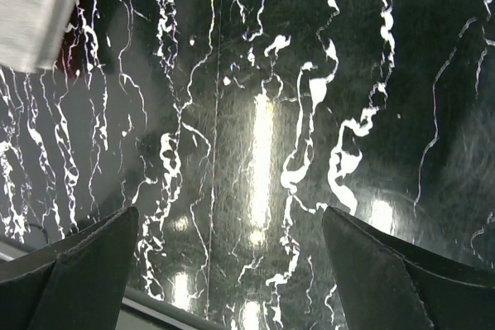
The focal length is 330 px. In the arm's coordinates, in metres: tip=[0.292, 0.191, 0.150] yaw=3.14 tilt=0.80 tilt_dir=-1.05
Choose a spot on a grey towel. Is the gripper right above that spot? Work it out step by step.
Grey towel: pixel (17, 10)
Going straight down, the gripper lands at: (308, 166)
Gap right in the picture ≈ -0.267 m
Gap up in the picture ≈ 0.144 m
Picture right, in the arm's axes = (cos(yaw), sin(yaw)) = (cos(3.14), sin(3.14)) = (-1.000, 0.002)
Picture up, in the arm's axes = (-sin(yaw), cos(yaw)) = (-0.002, -1.000)
Move = gap right × picture right + gap up × picture up = -0.267 × (-1.000, 0.002) + 0.144 × (-0.002, -1.000) = (0.267, -0.145) m
Target = tip + move = (0.292, 0.191) + (0.267, -0.145) = (0.559, 0.046) m
Distance to move = √(0.267² + (-0.145)²) = 0.304 m
Lined up (within 0.02 m)? 0.304 ≥ 0.02, so no
